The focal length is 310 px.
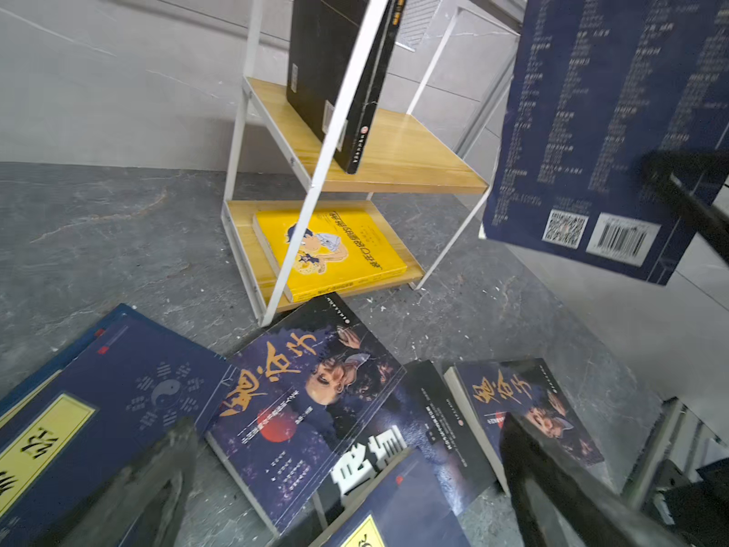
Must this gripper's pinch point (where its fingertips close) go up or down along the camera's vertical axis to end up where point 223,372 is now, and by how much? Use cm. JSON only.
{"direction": "down", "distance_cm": 4.3}

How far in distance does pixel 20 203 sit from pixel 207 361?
318 mm

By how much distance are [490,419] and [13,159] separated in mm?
727

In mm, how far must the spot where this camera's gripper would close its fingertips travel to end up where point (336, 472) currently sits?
245

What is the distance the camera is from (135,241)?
38.6cm

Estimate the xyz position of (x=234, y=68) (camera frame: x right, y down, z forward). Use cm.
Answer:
(-21.2, -31.2, 47.6)

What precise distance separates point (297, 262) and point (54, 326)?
25.7 cm

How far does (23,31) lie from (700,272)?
1121 millimetres

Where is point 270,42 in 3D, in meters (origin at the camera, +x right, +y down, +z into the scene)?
(-0.154, -0.354, 0.480)

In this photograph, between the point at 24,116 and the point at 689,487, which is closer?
the point at 24,116

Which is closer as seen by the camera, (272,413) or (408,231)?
(272,413)

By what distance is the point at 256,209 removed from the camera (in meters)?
0.466

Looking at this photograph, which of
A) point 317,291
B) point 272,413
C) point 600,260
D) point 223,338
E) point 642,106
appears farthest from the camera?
point 317,291

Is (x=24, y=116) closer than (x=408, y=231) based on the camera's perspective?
Yes

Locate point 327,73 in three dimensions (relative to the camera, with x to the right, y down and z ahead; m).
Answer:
(-0.035, -0.173, 0.274)

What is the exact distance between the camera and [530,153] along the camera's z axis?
235mm

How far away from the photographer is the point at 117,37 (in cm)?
37.6

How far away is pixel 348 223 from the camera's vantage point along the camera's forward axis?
0.510 metres

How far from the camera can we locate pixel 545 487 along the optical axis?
75mm

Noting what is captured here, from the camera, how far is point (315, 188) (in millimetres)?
258

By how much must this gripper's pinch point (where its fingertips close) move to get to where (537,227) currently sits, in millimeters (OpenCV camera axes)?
(143, -82, 155)

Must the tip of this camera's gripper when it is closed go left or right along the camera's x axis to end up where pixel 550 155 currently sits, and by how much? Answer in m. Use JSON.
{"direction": "right", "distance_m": 0.141}

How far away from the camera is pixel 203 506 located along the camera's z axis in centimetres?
25.8

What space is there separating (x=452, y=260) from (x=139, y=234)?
0.574 m

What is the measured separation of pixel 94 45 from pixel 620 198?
1.944 ft

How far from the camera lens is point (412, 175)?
13.66 inches

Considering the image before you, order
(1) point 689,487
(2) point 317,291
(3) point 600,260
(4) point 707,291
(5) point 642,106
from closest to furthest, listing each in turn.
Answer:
(5) point 642,106 < (3) point 600,260 < (2) point 317,291 < (1) point 689,487 < (4) point 707,291
